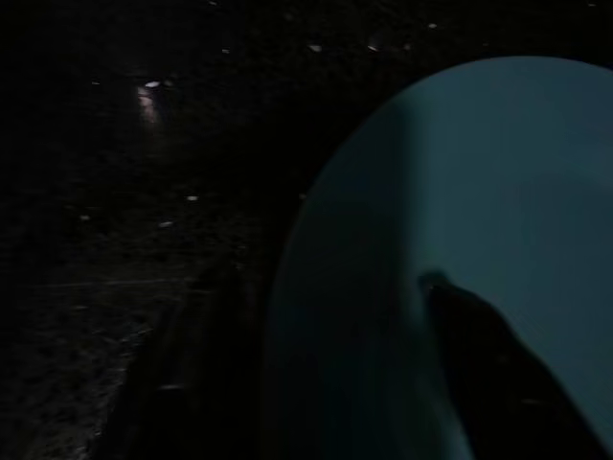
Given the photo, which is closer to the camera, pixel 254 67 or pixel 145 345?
pixel 145 345

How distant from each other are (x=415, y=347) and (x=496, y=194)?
0.182 feet

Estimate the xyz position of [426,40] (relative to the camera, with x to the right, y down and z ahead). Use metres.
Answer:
(0.045, -0.072, 0.149)

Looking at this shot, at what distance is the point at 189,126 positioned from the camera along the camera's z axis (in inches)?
4.71

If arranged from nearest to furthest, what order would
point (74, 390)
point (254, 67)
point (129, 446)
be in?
point (129, 446) → point (74, 390) → point (254, 67)

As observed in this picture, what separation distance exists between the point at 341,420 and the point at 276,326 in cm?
3.0

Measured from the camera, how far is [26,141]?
0.108 m

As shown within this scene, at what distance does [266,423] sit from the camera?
8.1cm

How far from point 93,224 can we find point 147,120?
0.035 metres

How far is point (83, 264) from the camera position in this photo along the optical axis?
0.103 meters

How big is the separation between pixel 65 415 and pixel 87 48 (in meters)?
0.105

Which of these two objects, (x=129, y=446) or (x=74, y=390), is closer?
(x=129, y=446)

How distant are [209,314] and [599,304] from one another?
0.388 feet

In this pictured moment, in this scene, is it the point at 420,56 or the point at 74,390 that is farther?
the point at 420,56

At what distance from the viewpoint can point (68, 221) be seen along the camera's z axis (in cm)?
10.5

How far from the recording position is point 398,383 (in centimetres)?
10.0

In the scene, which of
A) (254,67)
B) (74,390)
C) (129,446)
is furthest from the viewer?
(254,67)

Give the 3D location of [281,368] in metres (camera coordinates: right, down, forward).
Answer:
(-0.006, 0.030, 0.083)

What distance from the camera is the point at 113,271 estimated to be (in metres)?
0.104

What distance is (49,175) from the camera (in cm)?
10.7

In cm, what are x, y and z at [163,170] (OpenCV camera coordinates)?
(-4.4, -1.7, 11.4)

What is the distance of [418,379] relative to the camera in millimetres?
102

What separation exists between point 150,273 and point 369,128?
7.5 centimetres
